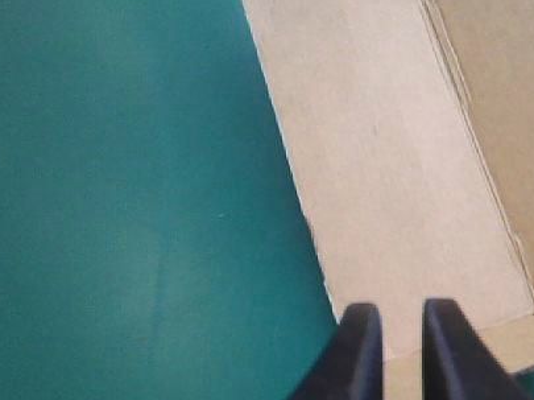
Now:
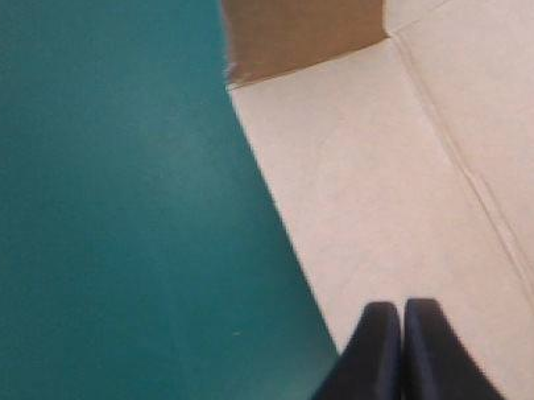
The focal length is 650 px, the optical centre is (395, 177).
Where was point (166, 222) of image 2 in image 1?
[179, 115]
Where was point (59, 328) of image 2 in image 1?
[47, 188]
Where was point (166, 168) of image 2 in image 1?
[193, 74]
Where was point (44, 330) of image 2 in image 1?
[31, 188]
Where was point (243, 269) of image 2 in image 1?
[239, 159]
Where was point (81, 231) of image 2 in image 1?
[97, 114]
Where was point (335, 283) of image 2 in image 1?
[326, 161]
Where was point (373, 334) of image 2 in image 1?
on the gripper
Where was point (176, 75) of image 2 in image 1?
[222, 11]
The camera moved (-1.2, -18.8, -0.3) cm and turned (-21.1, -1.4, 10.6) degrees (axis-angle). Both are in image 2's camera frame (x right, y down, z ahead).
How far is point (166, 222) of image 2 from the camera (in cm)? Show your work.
Same point in image 1: (179, 115)
Lens distortion: small
With the camera's turn undone = (179, 115) rotated by (21.1, 1.4, -10.6) degrees = (144, -99)
Disparity in y = -99 − 222 = -321 px
Pixels from centre = -99 − 177 = -276 px
Depth = (focal length × move down − pixels from centre × move ahead) ÷ disparity = (650 × (-18.8) − (-276) × (-0.3)) ÷ (-321) = (-12220 − 82.8) ÷ (-321) = -12302.8 ÷ (-321) = 38.3 cm
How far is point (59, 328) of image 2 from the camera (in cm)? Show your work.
Same point in image 1: (47, 188)
Lens distortion: small
With the camera's turn undone = (47, 188) rotated by (21.1, 1.4, -10.6) degrees = (38, 9)
Disparity in y = 9 − 328 = -319 px
Pixels from centre = 9 − 177 = -168 px
Depth = (focal length × move down − pixels from centre × move ahead) ÷ disparity = (650 × (-18.8) − (-168) × (-0.3)) ÷ (-319) = (-12220 − 50.4) ÷ (-319) = -12270.4 ÷ (-319) = 38.5 cm
